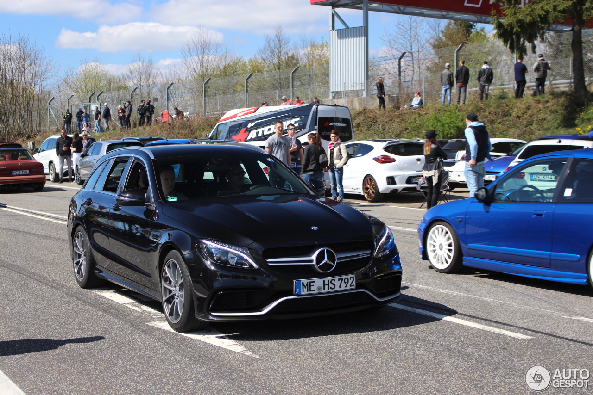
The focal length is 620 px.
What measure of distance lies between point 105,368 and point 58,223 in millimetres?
9520

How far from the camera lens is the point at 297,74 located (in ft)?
106

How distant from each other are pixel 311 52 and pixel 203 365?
7170cm

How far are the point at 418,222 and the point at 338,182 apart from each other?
3.58 m

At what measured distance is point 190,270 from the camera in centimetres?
477

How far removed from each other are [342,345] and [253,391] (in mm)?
1085

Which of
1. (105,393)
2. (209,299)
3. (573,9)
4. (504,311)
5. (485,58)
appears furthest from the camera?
(485,58)

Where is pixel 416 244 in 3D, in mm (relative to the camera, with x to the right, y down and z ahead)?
(1894, 741, 9703)

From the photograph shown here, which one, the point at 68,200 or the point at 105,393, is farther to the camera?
the point at 68,200

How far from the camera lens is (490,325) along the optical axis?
5.18m

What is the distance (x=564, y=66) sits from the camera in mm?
24641

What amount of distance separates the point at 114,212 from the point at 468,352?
12.0 ft

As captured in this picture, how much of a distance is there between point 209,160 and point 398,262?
210 centimetres

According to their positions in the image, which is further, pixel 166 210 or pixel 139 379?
pixel 166 210

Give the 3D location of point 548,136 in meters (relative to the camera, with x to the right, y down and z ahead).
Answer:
(6.11, -1.48, 14.95)

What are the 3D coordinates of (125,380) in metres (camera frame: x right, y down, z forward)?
(-1.12, 1.20, 4.02)

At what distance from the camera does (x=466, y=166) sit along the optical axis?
11773 mm

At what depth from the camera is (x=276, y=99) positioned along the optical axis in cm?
3350

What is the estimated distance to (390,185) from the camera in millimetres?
15812

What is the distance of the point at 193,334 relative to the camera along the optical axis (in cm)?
501

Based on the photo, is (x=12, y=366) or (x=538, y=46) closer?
(x=12, y=366)

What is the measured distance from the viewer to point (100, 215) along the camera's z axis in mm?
6500

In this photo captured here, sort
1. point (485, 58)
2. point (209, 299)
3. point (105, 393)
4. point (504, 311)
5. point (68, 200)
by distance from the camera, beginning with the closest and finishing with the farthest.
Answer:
point (105, 393) → point (209, 299) → point (504, 311) → point (68, 200) → point (485, 58)
